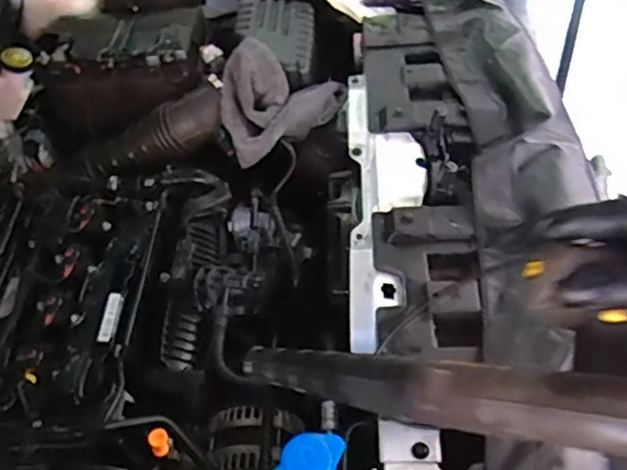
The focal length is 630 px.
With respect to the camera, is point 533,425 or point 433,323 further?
point 433,323

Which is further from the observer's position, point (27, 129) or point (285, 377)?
point (27, 129)

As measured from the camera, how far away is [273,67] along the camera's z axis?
1.066 m

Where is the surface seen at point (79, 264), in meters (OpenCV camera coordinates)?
(-0.335, 0.043, 0.911)

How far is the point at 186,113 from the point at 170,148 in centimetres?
6.4

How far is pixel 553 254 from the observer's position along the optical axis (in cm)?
35.9

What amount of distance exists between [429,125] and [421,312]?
304 millimetres

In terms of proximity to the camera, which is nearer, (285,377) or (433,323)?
(285,377)

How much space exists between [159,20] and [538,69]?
26.50 inches

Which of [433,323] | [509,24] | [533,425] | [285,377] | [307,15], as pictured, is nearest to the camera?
[533,425]

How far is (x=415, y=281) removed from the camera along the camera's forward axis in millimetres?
758

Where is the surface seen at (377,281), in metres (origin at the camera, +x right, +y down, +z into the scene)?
(0.078, 0.057, 0.776)

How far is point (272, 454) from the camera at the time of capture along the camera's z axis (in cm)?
81.4

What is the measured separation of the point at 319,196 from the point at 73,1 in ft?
2.221

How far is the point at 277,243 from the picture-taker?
38.79 inches

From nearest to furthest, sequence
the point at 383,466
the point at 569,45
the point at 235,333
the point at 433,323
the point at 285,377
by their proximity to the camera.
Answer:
the point at 285,377
the point at 383,466
the point at 433,323
the point at 235,333
the point at 569,45

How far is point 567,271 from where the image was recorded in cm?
34.7

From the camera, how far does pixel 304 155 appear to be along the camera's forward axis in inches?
43.47

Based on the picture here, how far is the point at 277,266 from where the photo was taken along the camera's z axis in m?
0.928

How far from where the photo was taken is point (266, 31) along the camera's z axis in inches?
44.96

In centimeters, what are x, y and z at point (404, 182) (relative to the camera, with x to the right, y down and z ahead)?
(12.5, -7.3, 87.3)

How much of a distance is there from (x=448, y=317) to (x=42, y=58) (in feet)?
2.819

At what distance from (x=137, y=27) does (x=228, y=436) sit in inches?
30.17
